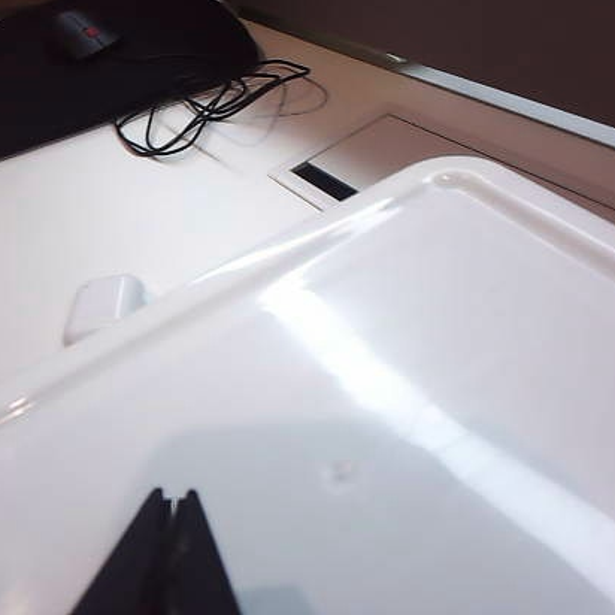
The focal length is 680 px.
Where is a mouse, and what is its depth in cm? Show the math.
Pixel: (79, 33)
Opposite edges: (63, 51), (95, 19)
Span in the image = sqrt((95 - 63)**2 + (51 - 19)**2) = 45 px
True span ~ 4.7 cm
Distance from the camera = focal length * true span / span in the image = 680 * 4.7 / 45 = 71.0 cm
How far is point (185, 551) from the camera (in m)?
0.08
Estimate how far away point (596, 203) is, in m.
0.39
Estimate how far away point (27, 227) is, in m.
0.52
